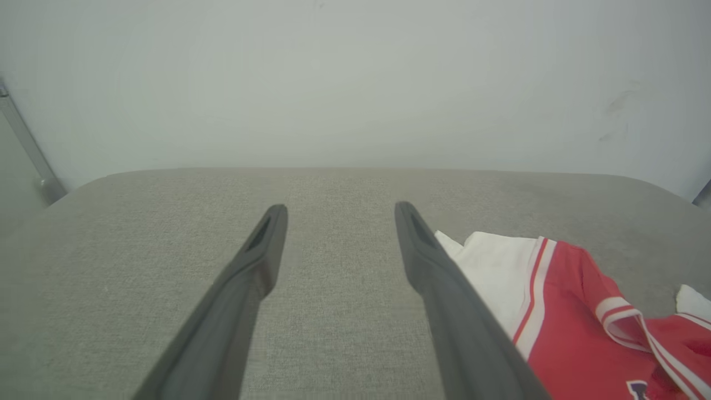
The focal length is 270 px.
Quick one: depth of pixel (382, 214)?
I'd estimate 35.7 cm.
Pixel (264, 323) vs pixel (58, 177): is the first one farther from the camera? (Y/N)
N
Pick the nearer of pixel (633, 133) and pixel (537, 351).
Should be pixel (537, 351).
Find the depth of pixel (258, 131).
Depth: 61.5 cm.
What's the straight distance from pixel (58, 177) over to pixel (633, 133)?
Roughly 149.8 cm in a straight line.
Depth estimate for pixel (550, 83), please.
Estimated at 61.6 cm.
